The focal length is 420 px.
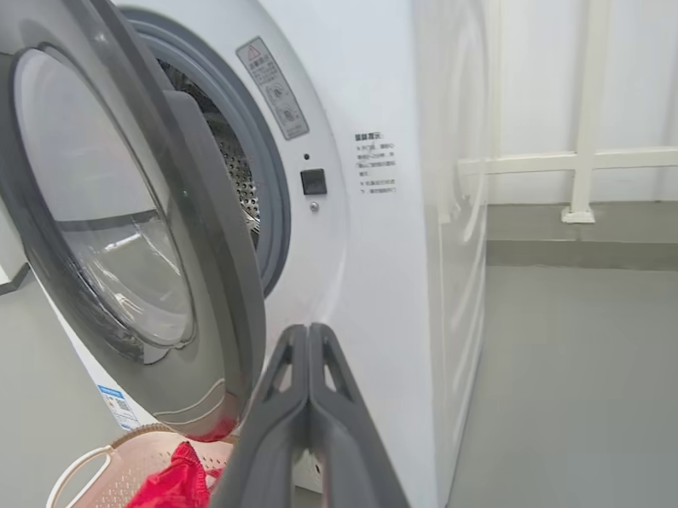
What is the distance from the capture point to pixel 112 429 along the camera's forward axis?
72.5 centimetres

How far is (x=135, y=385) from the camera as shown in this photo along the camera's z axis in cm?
46.3

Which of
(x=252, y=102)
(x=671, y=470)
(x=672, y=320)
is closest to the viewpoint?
(x=252, y=102)

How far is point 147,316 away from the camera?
447 millimetres

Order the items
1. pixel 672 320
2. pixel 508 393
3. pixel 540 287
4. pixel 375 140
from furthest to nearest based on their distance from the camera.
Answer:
pixel 540 287
pixel 672 320
pixel 508 393
pixel 375 140

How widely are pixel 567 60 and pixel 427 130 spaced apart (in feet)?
2.44

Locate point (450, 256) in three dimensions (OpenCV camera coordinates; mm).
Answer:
(105, 3, 411)

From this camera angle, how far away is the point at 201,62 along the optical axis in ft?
1.09

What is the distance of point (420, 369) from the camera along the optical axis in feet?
1.22

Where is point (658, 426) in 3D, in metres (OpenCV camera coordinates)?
(0.432, 0.235, 0.591)

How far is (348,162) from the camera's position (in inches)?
12.29

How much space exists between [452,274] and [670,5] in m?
0.77

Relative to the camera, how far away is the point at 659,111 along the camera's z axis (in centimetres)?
87.0

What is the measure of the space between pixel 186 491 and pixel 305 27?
1.389 ft

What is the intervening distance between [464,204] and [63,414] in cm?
83.6

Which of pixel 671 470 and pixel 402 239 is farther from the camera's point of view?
pixel 671 470

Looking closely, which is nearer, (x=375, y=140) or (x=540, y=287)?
(x=375, y=140)

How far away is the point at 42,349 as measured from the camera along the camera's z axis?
0.98m

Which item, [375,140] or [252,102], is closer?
[375,140]

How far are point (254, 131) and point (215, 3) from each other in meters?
0.10

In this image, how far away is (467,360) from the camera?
585 millimetres

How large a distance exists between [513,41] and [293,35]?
756mm

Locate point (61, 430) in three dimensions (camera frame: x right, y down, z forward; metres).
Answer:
(-0.525, 0.338, 0.728)
